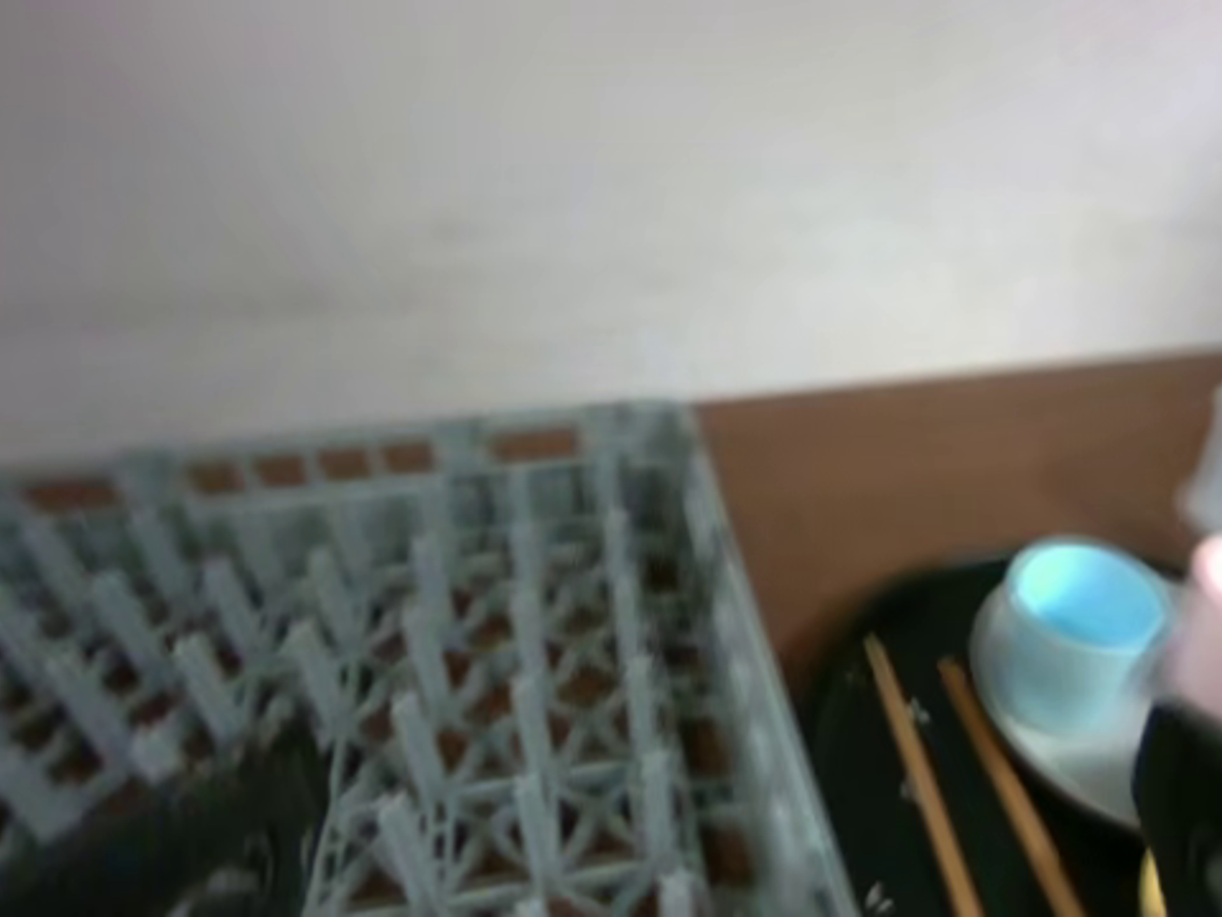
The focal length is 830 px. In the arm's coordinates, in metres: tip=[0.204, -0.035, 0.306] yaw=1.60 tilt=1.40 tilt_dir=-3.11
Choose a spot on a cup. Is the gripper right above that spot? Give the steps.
Cup: at (1085, 599)
Spot straight below the gripper: below the image
Error right in the image ~ 0.204 m
Error up in the image ~ 0.278 m
Image right, in the arm's axes = (cos(yaw), sin(yaw)) = (cos(1.60), sin(1.60)) = (-0.029, 1.000)
Image up, in the arm's axes = (-sin(yaw), cos(yaw)) = (-1.000, -0.029)
Move = error right * image right + error up * image up = 0.204 * (-0.029, 1.000) + 0.278 * (-1.000, -0.029) = (-0.284, 0.196) m
New position = tip + move = (0.204, -0.035) + (-0.284, 0.196) = (-0.080, 0.161) m
Distance to move = sqrt((-0.284)**2 + 0.196**2) = 0.345 m
Lined up (within 0.02 m)? 0.345 >= 0.02, so no
